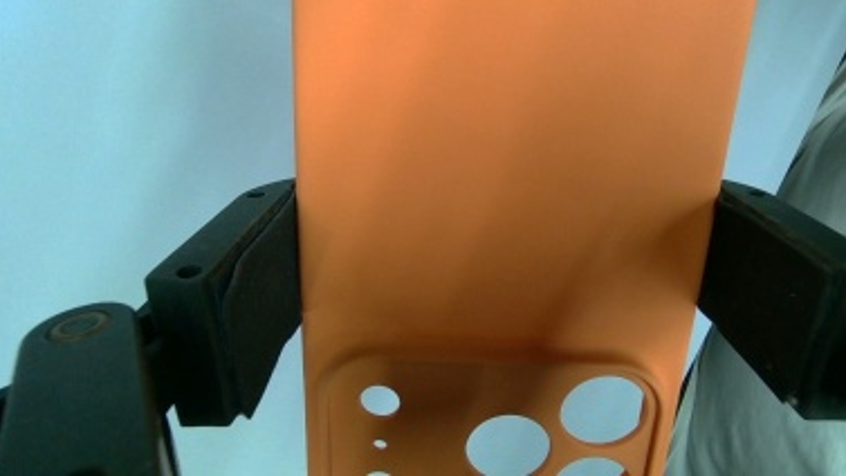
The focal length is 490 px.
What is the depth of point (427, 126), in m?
0.078
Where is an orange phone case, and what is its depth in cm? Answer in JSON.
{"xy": [519, 66], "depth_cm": 7.6}
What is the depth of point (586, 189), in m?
0.082
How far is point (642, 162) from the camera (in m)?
0.081
